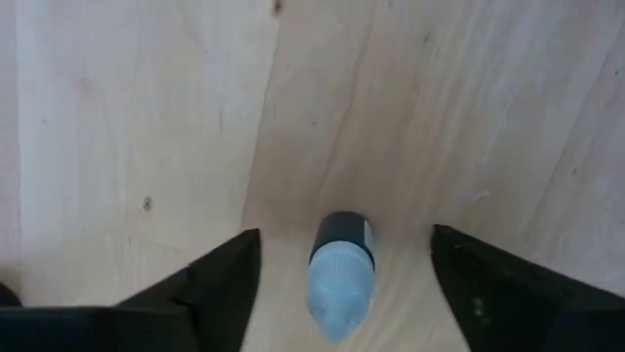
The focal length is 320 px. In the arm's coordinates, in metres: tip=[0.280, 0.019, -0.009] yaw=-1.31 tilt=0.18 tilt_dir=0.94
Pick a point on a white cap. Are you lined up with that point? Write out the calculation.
White cap: pixel (342, 277)
Where the gripper would land: (344, 234)
Offset right in the image: about 0.001 m
Offset up in the image: about 0.003 m
Image right, in the arm's axes = (cos(yaw), sin(yaw)) = (cos(-1.31), sin(-1.31)) = (0.258, -0.966)
Image up, in the arm's axes = (-sin(yaw), cos(yaw)) = (0.966, 0.258)
Move = offset right * image right + offset up * image up = 0.001 * (0.258, -0.966) + 0.003 * (0.966, 0.258) = (0.003, 0.000) m
New position = tip + move = (0.280, 0.019) + (0.003, 0.000) = (0.283, 0.019) m
Distance to move = sqrt(0.003^2 + 0.000^2) = 0.003 m
Lined up (within 0.02 m)? 0.003 < 0.02, so yes
